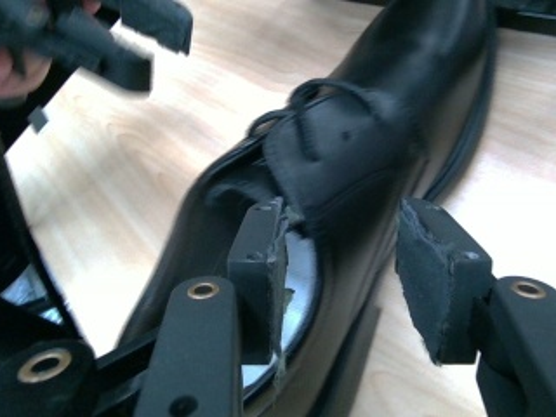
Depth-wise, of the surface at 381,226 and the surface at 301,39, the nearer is the surface at 381,226.
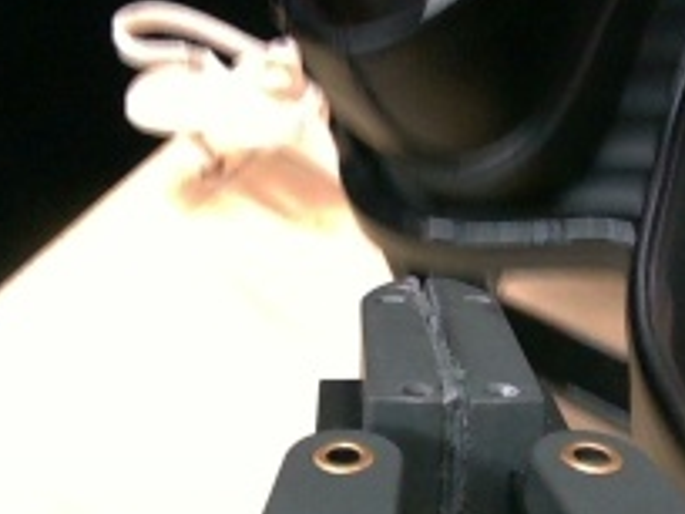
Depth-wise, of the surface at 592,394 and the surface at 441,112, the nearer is the surface at 441,112.
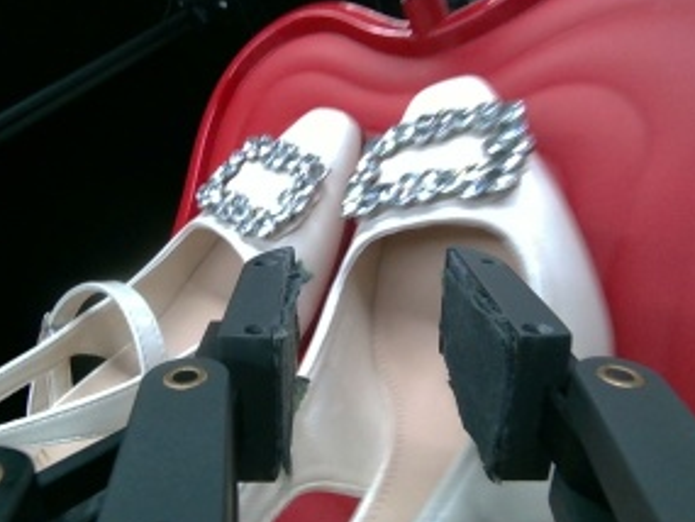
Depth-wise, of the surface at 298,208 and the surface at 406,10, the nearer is the surface at 298,208.
